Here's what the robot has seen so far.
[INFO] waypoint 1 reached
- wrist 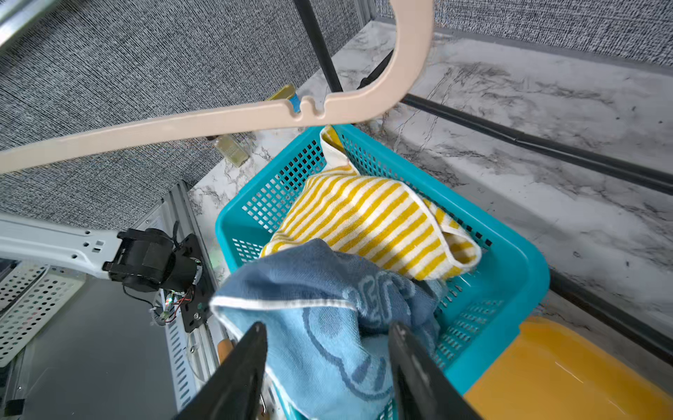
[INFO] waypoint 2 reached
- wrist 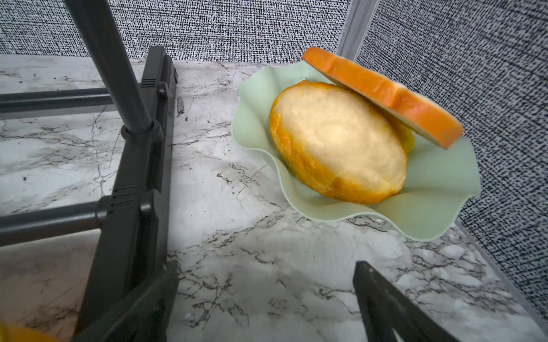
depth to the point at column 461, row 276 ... 16.0 cm
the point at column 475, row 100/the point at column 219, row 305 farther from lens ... The point at column 475, row 100
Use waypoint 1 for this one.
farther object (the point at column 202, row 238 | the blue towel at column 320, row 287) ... The point at column 202, row 238
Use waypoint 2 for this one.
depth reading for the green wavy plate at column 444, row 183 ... 15.2 cm
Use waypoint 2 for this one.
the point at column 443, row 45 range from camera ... 26.8 cm
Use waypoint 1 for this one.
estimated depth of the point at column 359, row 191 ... 30.9 cm
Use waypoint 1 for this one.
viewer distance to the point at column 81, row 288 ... 63.1 cm
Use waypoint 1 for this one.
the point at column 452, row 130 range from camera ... 41.7 cm
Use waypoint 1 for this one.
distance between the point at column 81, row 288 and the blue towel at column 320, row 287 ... 79.0 cm
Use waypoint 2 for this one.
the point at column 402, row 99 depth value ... 12.5 cm
